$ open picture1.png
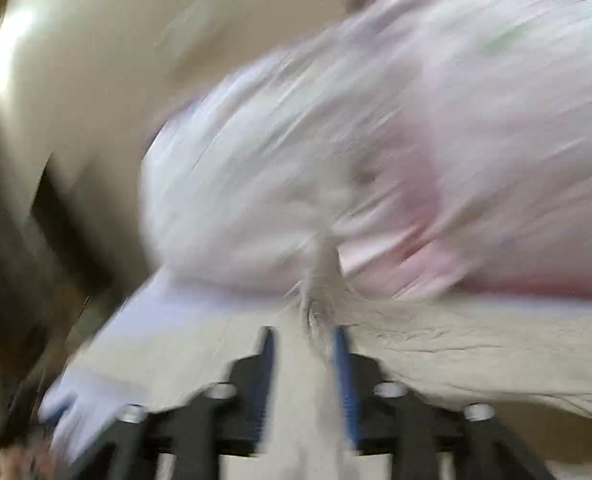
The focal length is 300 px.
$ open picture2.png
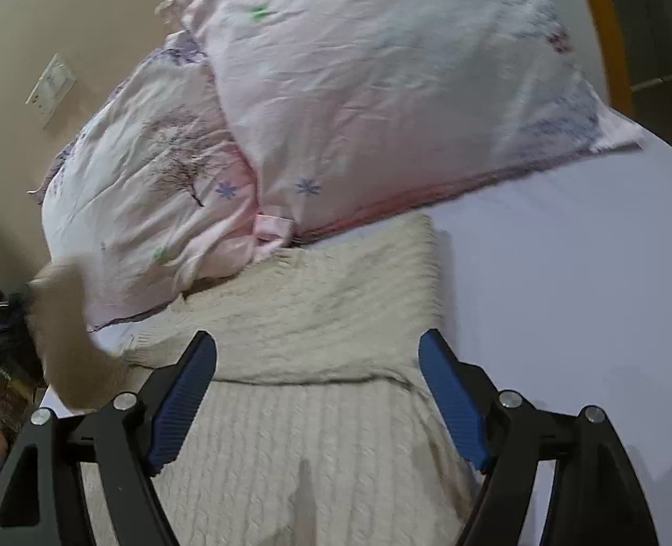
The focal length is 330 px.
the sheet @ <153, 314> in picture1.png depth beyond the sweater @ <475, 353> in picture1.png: 32.7 centimetres
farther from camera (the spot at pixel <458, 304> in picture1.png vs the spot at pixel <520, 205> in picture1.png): the spot at pixel <458, 304> in picture1.png
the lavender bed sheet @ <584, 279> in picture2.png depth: 18.7 centimetres
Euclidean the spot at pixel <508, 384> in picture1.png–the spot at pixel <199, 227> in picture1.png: 44.6 centimetres
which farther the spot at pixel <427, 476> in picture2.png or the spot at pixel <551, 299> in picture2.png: the spot at pixel <551, 299> in picture2.png
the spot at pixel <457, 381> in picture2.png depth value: 8.6 centimetres
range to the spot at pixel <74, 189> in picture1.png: 100.5 centimetres
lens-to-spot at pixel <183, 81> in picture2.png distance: 34.0 centimetres
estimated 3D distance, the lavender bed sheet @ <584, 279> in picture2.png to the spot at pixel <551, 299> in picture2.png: 3.2 centimetres
